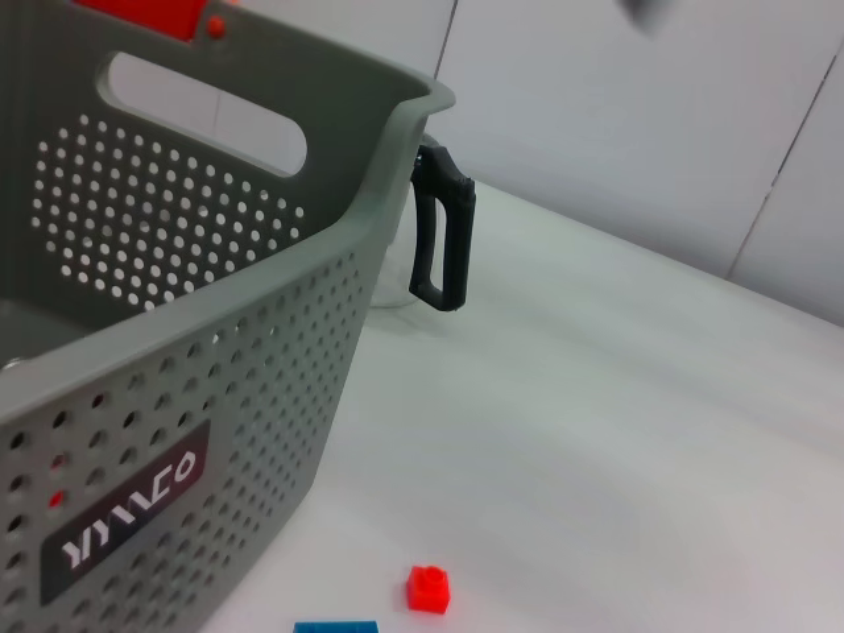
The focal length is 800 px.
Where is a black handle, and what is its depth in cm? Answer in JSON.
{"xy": [438, 178], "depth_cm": 51.7}
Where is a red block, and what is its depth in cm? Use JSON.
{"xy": [429, 594], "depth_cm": 33.2}
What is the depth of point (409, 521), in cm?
38.1
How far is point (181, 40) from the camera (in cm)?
36.0
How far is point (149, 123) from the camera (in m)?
0.378
